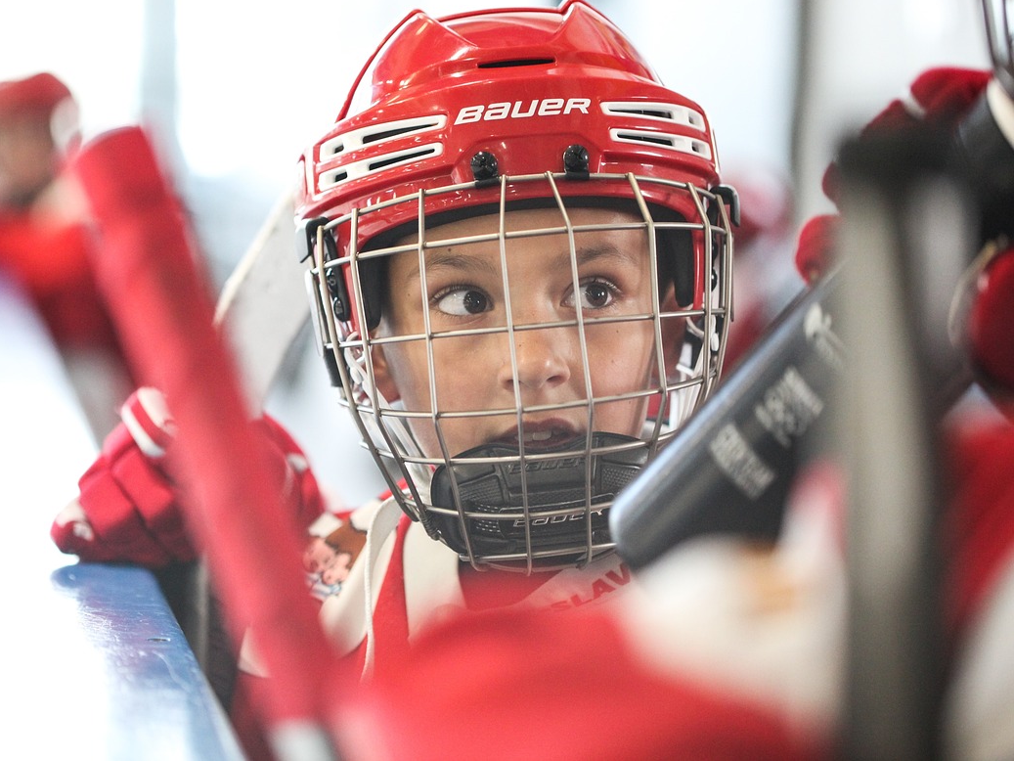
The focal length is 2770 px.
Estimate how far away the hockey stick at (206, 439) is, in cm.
101.7
